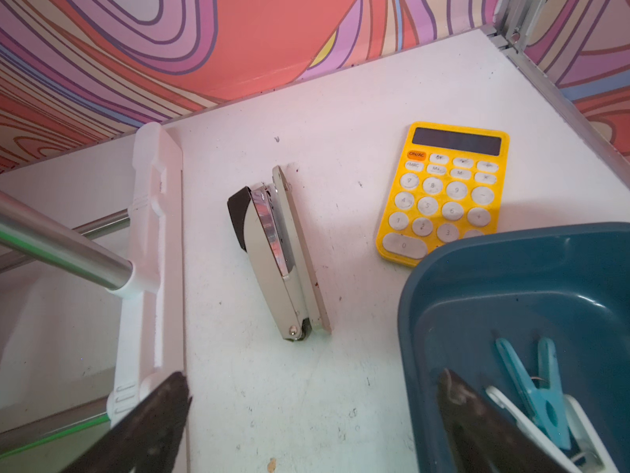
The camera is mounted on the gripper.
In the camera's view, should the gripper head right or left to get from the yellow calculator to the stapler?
left
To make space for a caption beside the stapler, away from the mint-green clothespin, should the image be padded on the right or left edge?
left
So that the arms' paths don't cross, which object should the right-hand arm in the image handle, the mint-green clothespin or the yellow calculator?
the mint-green clothespin
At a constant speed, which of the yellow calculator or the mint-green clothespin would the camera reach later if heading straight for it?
the yellow calculator
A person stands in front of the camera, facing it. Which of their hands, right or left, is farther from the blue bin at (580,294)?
right
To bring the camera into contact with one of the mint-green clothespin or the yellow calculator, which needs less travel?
the mint-green clothespin
